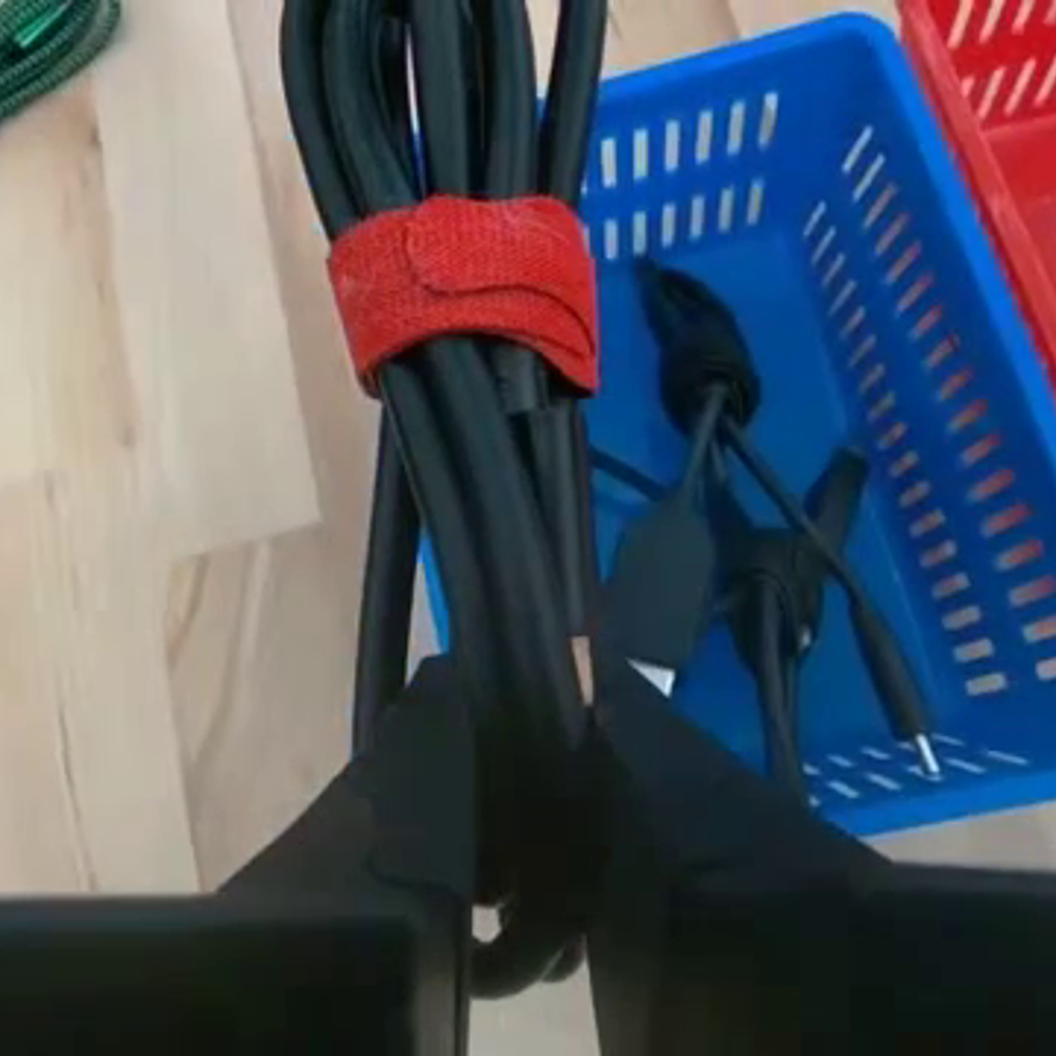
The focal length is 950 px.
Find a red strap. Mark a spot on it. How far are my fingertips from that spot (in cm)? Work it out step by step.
Where the fingertips would meet: at (509, 697), depth ≈ 10.9 cm
Red strap: at (464, 288), depth ≈ 8.8 cm
Forward = object depth - fingertip depth = 8.8 - 10.9 = -2.1 cm
Right of the fingertips ≈ -0.6 cm
Down from the fingertips ≈ -4.1 cm
Straight-line distance = sqrt(forward^2 + right^2 + down^2) = sqrt((-2.1)^2 + (-0.6)^2 + (-4.1)^2) = 4.6 cm
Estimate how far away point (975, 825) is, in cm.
20.0
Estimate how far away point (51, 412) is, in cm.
26.4
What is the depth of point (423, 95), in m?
0.095
